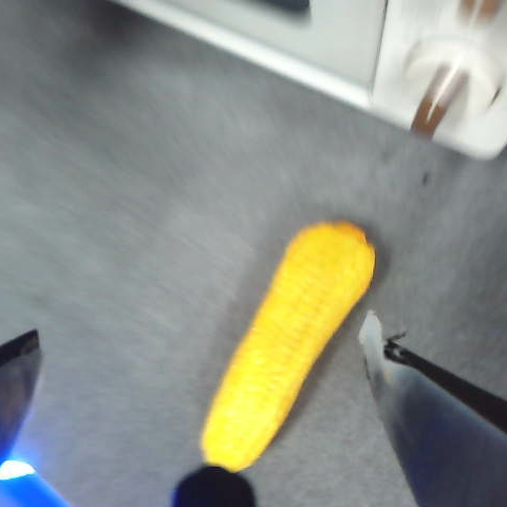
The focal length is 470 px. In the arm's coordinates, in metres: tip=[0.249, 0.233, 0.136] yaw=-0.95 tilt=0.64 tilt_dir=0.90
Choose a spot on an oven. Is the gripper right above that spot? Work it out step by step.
Oven: pixel (337, 41)
Where the gripper would land: (248, 356)
Error right in the picture ≈ 0.046 m
Error up in the picture ≈ 0.134 m
Picture right, in the arm's axes = (cos(yaw), sin(yaw)) = (cos(-0.95), sin(-0.95)) = (0.582, -0.813)
Picture up, in the arm's axes = (-sin(yaw), cos(yaw)) = (0.813, 0.582)
Move = error right * picture right + error up * picture up = 0.046 * (0.582, -0.813) + 0.134 * (0.813, 0.582) = (0.136, 0.041) m
Goal = tip + move = (0.249, 0.233) + (0.136, 0.041) = (0.385, 0.274) m
Length of the move = sqrt(0.136^2 + 0.041^2) = 0.142 m
Lined up (within 0.02 m)? 0.142 >= 0.02, so no
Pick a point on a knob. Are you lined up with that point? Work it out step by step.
Knob: pixel (447, 79)
Where the gripper would land: (248, 356)
Error right in the picture ≈ 0.081 m
Error up in the picture ≈ 0.097 m
Picture right, in the arm's axes = (cos(yaw), sin(yaw)) = (cos(-0.95), sin(-0.95)) = (0.582, -0.813)
Picture up, in the arm's axes = (-sin(yaw), cos(yaw)) = (0.813, 0.582)
Move = error right * picture right + error up * picture up = 0.081 * (0.582, -0.813) + 0.097 * (0.813, 0.582) = (0.126, -0.009) m
Goal = tip + move = (0.249, 0.233) + (0.126, -0.009) = (0.375, 0.224) m
Length of the move = sqrt(0.126^2 + (-0.009)^2) = 0.126 m
Lined up (within 0.02 m)? 0.126 >= 0.02, so no
